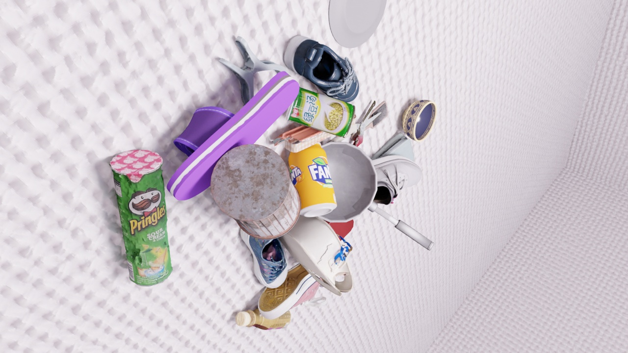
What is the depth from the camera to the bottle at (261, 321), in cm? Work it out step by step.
Edges: (235, 317), (290, 321)
Real size across the line of sight ≈ 13.4 cm
Size in pixels = √((290 − 235)² + (321 − 317)²) = 55 px
Focal length ≈ 450 px
Depth = focal length × real size ÷ size in pixels = 450 × 13.4 ÷ 55 = 109.6 cm
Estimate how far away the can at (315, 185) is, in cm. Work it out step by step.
Edges: (304, 149), (320, 216)
Real size across the line of sight ≈ 13.9 cm
Size in pixels = √((320 − 304)² + (216 − 149)²) = 69 px
Depth = focal length × real size ÷ size in pixels = 450 × 13.9 ÷ 69 = 90.7 cm
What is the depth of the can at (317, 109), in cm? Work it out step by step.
Edges: (292, 104), (351, 123)
Real size across the line of sight ≈ 11.9 cm
Size in pixels = √((351 − 292)² + (123 − 104)²) = 62 px
Depth = focal length × real size ÷ size in pixels = 450 × 11.9 ÷ 62 = 86.4 cm
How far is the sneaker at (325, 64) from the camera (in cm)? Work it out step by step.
Edges: (286, 47), (358, 89)
Real size across the line of sight ≈ 16.2 cm
Size in pixels = √((358 − 286)² + (89 − 47)²) = 83 px
Depth = focal length × real size ÷ size in pixels = 450 × 16.2 ÷ 83 = 87.8 cm
